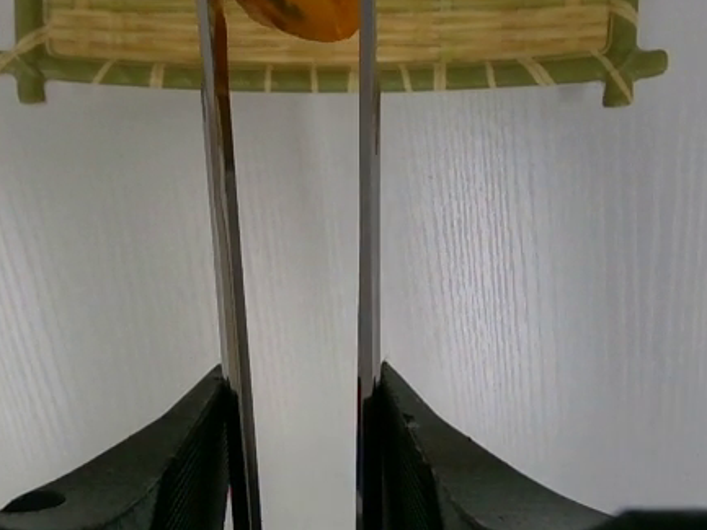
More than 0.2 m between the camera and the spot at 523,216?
Yep.
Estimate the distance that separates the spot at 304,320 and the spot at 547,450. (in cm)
~11.8 cm.
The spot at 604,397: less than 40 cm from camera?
Yep.
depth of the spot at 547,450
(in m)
~0.273 m.
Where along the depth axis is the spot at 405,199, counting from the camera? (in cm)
~24.8 cm.
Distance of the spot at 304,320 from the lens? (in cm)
~25.9 cm.
